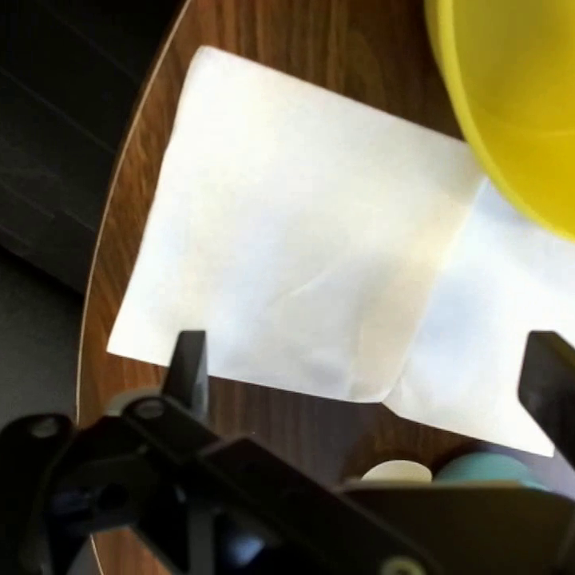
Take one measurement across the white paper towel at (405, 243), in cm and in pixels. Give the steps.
Actual size ≈ 12.2 cm
Edge pixels: (359, 401), (437, 134)
Size in the image = √((437 - 359)² + (401 - 134)²) = 278 px
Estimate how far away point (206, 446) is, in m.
0.097
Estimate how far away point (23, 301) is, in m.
1.009
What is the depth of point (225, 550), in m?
0.102
